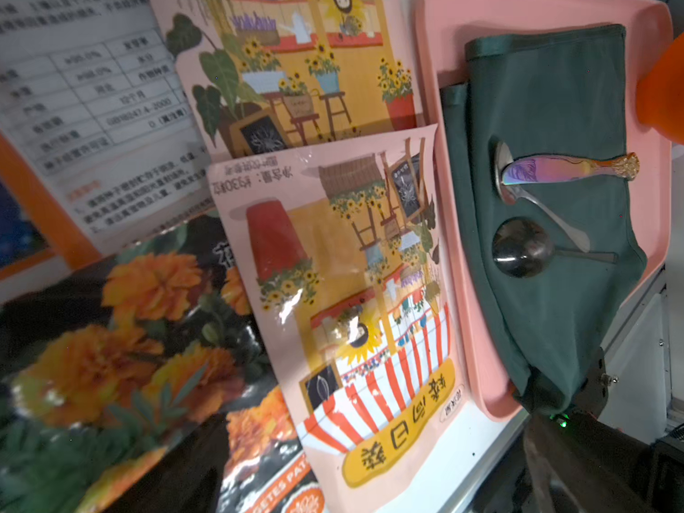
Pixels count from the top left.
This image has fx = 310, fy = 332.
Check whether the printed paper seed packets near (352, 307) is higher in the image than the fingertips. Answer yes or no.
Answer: Yes.
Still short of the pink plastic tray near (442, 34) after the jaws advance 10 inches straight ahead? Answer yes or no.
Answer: No.
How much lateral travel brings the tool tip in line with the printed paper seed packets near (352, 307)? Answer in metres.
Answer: Left: 0.012 metres.
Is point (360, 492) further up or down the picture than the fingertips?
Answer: Down.
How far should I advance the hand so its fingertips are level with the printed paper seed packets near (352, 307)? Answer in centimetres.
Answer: 5.4 centimetres.
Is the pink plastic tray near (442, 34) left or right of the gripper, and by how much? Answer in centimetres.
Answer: Right: 3.6 centimetres.
